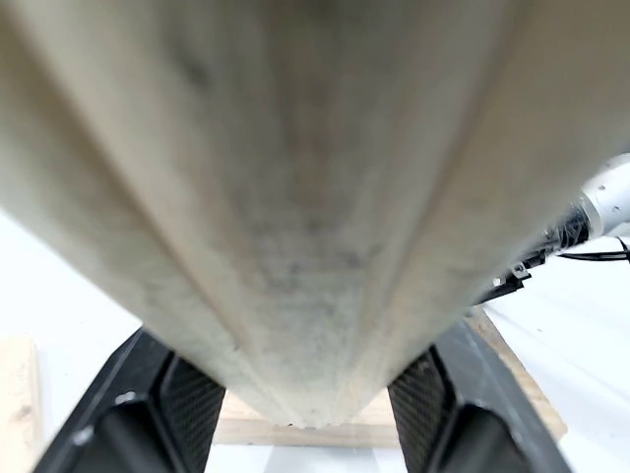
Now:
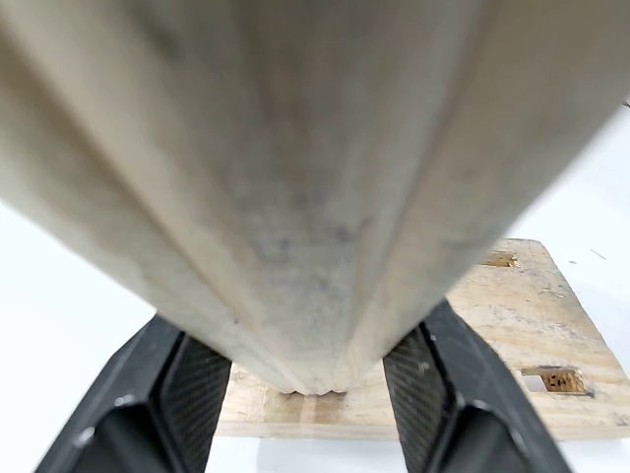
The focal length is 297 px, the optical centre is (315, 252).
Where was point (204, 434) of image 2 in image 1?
on the gripper
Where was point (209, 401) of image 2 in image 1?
on the gripper
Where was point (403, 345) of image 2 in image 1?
on the gripper
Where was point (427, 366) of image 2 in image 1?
on the gripper
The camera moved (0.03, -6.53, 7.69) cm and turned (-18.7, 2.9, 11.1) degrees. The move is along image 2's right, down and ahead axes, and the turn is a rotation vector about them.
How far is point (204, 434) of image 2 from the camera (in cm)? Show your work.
Same point in image 1: it moves with the camera, so can't triangulate
Depth by eye ≈ 7.1 cm
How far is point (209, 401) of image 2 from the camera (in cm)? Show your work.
Same point in image 1: it moves with the camera, so can't triangulate
Depth by eye ≈ 7.2 cm
